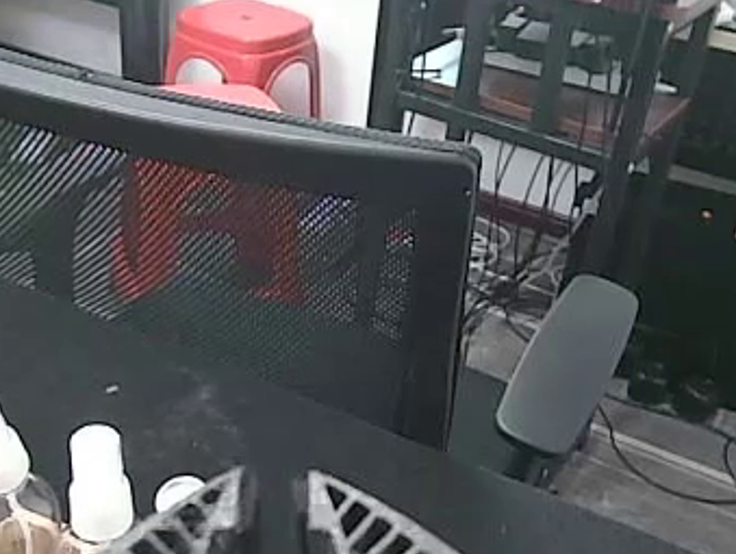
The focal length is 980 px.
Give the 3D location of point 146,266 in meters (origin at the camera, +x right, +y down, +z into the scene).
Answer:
(-0.123, -0.006, 0.541)

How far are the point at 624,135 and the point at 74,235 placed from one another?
731mm

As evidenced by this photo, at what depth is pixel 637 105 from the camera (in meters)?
1.090

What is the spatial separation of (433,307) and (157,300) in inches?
6.59

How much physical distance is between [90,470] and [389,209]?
0.199 meters

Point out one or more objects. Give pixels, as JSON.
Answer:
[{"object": "mesh office chair", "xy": [135, 222]}]

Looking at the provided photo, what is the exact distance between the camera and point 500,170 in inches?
69.38

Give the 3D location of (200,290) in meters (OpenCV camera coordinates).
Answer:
(-0.093, 0.007, 0.541)

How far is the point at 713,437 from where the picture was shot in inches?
59.25

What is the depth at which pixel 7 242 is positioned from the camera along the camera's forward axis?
0.583 m

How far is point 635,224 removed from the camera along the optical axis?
136.6cm

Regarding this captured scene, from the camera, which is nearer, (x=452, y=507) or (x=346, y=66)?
(x=452, y=507)

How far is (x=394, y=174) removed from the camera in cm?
42.6

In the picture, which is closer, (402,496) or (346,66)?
(402,496)

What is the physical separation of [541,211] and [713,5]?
2.049ft

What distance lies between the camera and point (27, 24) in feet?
7.412

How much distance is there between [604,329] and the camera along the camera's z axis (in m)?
0.770
